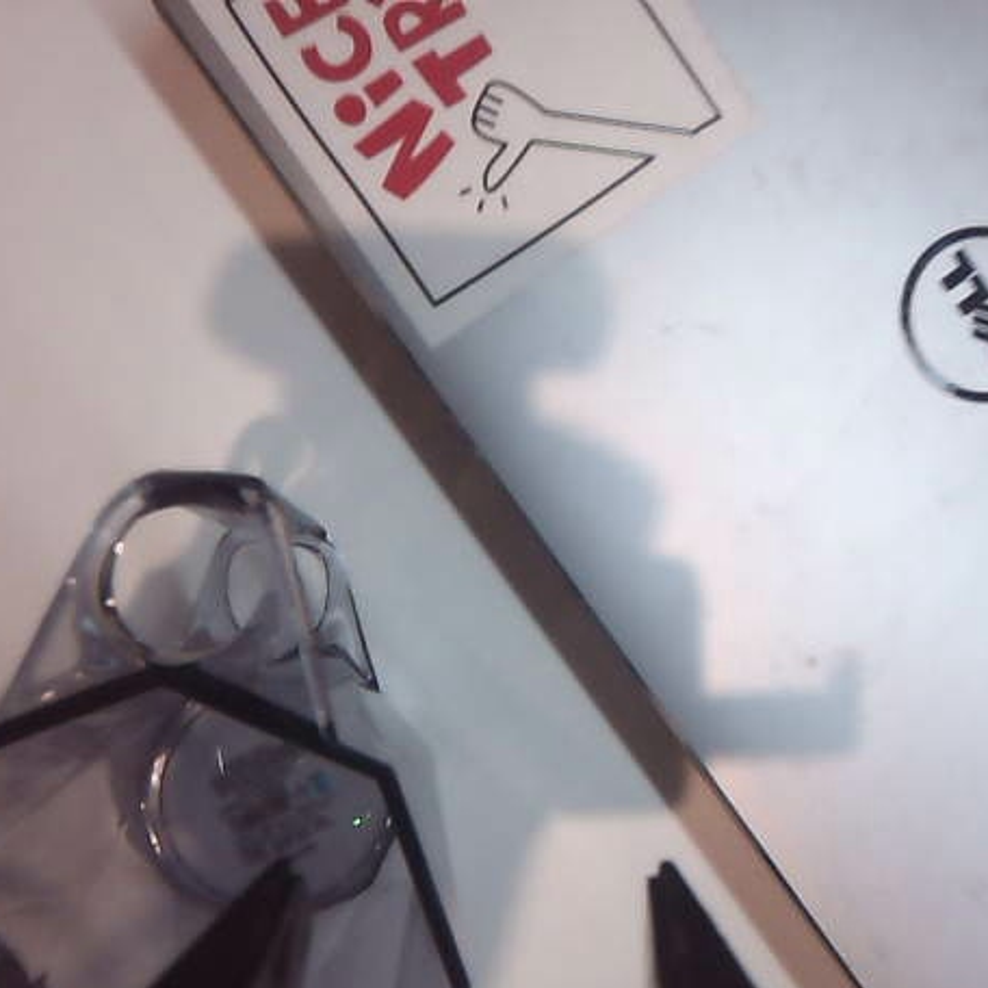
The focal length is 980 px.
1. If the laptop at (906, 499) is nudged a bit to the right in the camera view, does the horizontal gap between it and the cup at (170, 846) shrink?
No.
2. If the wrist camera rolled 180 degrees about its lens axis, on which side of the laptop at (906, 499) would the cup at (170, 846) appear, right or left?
Right.
